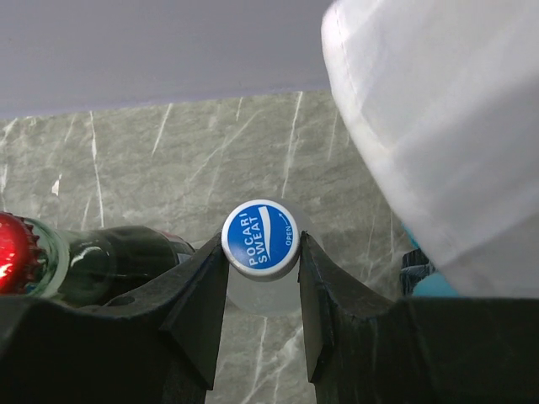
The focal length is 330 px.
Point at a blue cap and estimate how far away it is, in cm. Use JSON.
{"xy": [261, 235], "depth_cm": 12.4}
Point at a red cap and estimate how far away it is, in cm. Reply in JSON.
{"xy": [19, 250], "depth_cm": 9.0}
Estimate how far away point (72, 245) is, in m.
0.116
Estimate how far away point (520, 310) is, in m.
0.033
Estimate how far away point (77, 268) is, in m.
0.117
